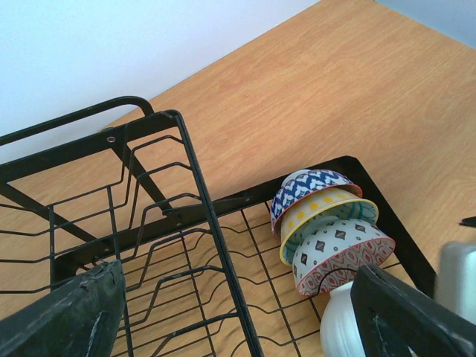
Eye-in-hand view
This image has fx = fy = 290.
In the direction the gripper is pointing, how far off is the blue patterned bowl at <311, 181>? That'd be 8.4 inches.
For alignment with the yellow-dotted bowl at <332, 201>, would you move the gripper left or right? The yellow-dotted bowl at <332, 201>? right.
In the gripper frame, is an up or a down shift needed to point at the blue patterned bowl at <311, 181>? In the tool frame, the vertical direction toward the blue patterned bowl at <311, 181> is down.
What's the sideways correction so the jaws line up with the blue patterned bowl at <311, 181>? 3.1 inches to the right to line up with the blue patterned bowl at <311, 181>.
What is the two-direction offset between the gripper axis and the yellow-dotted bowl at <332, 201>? Aligning the claw with the yellow-dotted bowl at <332, 201> in gripper coordinates takes 3.8 inches to the right and 3.2 inches down.
